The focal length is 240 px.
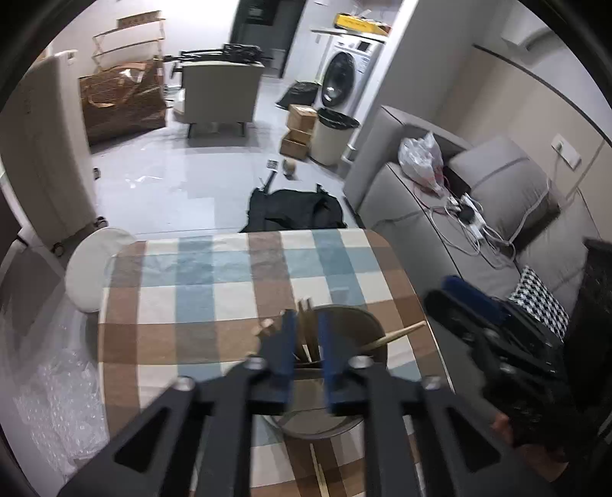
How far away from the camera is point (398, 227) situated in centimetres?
76.9

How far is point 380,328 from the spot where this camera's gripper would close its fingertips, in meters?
0.092

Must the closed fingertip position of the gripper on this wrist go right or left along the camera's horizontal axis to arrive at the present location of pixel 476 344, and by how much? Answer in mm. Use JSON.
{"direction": "right", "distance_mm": 94}

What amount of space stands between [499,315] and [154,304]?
0.414m

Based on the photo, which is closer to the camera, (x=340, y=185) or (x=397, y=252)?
(x=397, y=252)

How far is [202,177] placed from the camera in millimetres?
1001

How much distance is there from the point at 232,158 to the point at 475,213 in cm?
117.0

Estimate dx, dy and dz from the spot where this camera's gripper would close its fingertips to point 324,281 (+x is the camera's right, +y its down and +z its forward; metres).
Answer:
(0.033, 0.002, 0.283)

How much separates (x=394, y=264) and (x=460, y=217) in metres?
0.434

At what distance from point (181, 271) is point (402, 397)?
1.210 feet

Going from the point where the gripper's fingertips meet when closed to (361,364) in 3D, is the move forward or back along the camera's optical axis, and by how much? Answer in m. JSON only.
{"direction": "back", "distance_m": 0.050}

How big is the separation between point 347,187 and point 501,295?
81.0 centimetres

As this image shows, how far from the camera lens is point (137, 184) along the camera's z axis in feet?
2.860

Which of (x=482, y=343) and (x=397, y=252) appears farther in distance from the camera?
(x=397, y=252)

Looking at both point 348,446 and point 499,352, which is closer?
point 499,352

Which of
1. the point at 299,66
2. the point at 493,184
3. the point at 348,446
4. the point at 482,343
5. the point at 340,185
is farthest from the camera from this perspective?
the point at 299,66

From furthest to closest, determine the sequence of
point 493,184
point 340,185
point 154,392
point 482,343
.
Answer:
point 340,185 → point 493,184 → point 154,392 → point 482,343

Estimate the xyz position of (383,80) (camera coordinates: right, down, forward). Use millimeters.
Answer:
(435, -1005, 979)

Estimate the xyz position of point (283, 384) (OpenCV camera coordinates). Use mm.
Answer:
(-8, 44, 75)

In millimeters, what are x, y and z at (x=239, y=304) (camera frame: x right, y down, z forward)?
(-101, 68, 347)

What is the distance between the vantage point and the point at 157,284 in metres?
0.322

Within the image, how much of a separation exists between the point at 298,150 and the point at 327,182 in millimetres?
268

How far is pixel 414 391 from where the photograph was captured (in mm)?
69

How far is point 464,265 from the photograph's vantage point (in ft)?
1.870

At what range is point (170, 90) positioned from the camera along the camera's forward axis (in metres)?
1.521

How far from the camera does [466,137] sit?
3.405ft

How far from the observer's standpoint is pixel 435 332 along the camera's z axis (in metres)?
0.601
